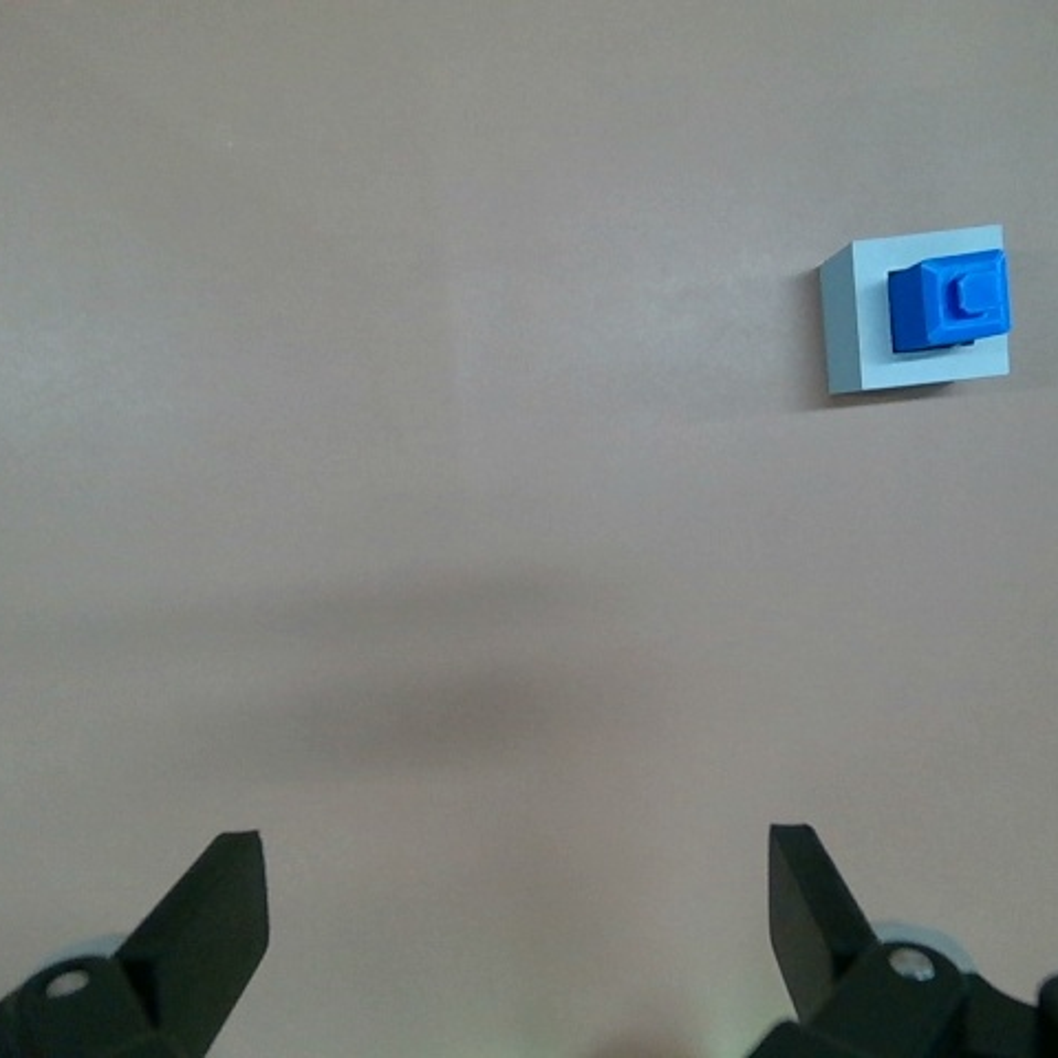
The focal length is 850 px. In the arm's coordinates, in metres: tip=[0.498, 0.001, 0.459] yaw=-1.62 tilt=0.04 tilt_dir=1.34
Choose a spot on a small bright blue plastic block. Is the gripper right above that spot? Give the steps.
Small bright blue plastic block: pixel (948, 298)
Going straight down, the gripper lands at: (594, 526)
Error right in the picture ≈ 0.200 m
Error up in the picture ≈ 0.137 m
Picture right, in the arm's axes = (cos(yaw), sin(yaw)) = (cos(-1.62), sin(-1.62)) = (-0.049, -0.999)
Picture up, in the arm's axes = (-sin(yaw), cos(yaw)) = (0.999, -0.049)
Move = error right * picture right + error up * picture up = 0.200 * (-0.049, -0.999) + 0.137 * (0.999, -0.049) = (0.127, -0.207) m
Goal = tip + move = (0.498, 0.001) + (0.127, -0.207) = (0.625, -0.206) m
Distance to move = sqrt(0.127^2 + (-0.207)^2) = 0.243 m
Lined up (within 0.02 m)? 0.243 >= 0.02, so no
